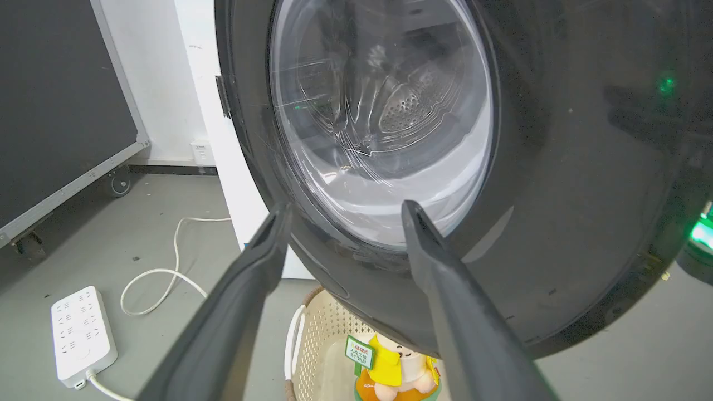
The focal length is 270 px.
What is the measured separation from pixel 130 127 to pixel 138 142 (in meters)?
0.063

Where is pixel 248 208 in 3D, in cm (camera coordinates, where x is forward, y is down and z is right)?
(54.8, 2.7, -21.1)

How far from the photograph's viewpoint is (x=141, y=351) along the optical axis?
54.3cm

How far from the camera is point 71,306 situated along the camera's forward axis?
1.965 ft

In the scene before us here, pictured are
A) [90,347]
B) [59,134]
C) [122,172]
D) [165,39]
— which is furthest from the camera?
[122,172]

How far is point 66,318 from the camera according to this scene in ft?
1.869

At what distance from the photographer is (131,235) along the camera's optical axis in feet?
2.785

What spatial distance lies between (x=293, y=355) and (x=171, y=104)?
1.031m

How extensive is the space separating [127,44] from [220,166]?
32.00 inches

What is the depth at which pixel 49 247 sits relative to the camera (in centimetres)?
80.4

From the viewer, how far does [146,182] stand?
44.16 inches

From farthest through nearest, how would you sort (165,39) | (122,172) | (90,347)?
(122,172) → (165,39) → (90,347)

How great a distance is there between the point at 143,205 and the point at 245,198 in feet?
2.354

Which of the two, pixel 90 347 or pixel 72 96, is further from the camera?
pixel 72 96

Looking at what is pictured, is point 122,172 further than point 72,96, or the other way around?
point 122,172

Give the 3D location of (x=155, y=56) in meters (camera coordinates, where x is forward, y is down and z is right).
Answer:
(0.917, -0.483, -0.689)

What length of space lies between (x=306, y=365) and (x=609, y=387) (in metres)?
0.568

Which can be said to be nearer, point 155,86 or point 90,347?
point 90,347

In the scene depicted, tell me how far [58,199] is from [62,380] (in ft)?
1.769

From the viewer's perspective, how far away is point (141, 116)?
3.407ft

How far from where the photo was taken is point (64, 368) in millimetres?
482

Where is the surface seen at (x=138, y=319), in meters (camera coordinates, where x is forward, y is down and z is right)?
(0.603, 0.286, -0.489)

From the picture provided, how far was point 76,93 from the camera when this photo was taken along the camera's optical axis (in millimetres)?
794
